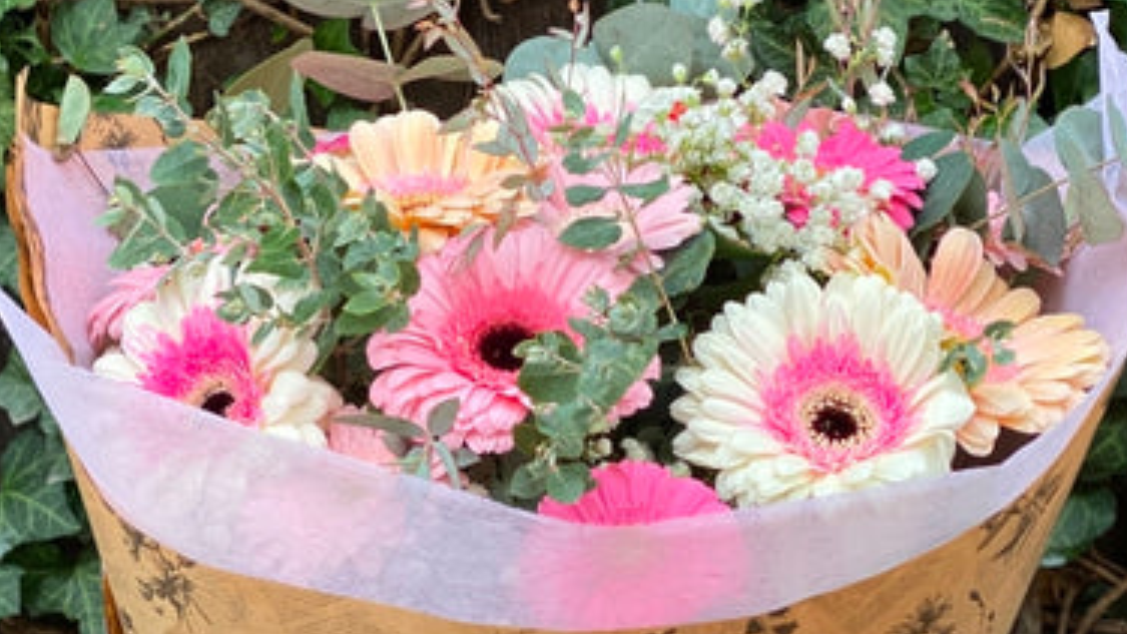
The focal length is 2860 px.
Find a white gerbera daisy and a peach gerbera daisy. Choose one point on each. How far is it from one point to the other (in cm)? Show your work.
White gerbera daisy: at (818, 392), depth ≈ 97.0 cm
Peach gerbera daisy: at (996, 332), depth ≈ 99.3 cm
Gap in the image plane ≈ 6.8 cm
Depth gap = 99.3 − 97.0 = 2.3 cm
Total distance = √(gap in the image plane² + depth gap²) = √(6.8² + 2.3²) = 7.2 cm
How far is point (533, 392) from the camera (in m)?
0.956
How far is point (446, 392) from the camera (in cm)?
97.2
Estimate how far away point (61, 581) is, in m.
1.468
